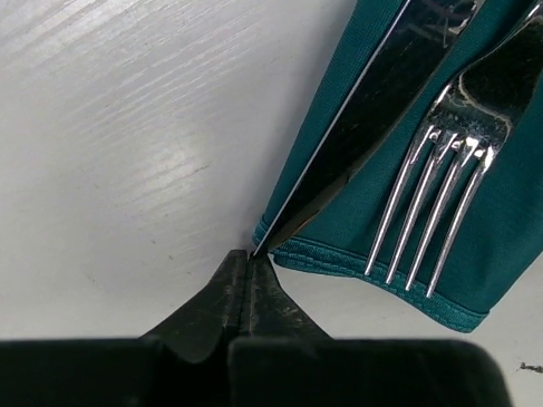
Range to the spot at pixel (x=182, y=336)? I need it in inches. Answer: roughly 3.0 inches
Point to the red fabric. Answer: I can't see the red fabric here.
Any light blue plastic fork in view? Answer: no
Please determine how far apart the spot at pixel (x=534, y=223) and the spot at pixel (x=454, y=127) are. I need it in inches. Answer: roughly 1.5 inches
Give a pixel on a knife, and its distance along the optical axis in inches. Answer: (x=375, y=94), 4.2 inches
